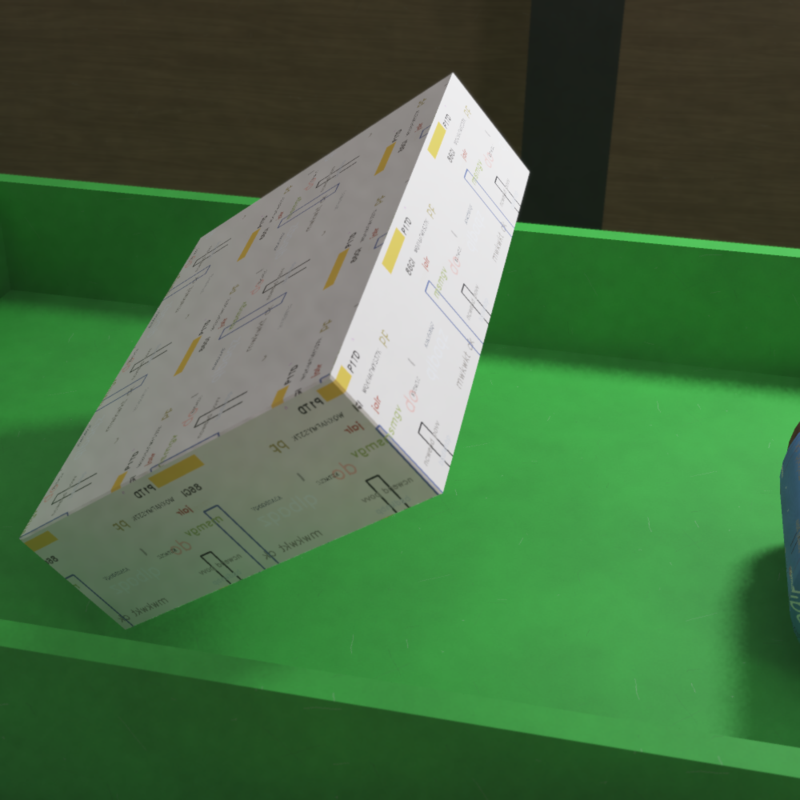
[request] Please report the distance between the lens and the surface at (142,605). Reply in plain English.
[reply] It's 48.9cm away.
[request] Figure out whether the surface at (659,718) or the surface at (760,413) is nearer the camera. Reply in plain English.
[reply] The surface at (659,718) is closer to the camera.
[request] How far back from the surface at (301,724) is the surface at (474,404) along the optical axis? Reply in plain English.
[reply] 29.7cm farther.
[request] Verify: the surface at (257,172) has smaller depth from the camera than the box at (295,368).
[reply] no
[request] please estimate depth for the surface at (130,772)
Reply in plain English.
[reply] 41.3cm.
[request] how far is the surface at (257,172) from the box at (295,368) in real life
Reply in plain English.
[reply] approx 259.2cm
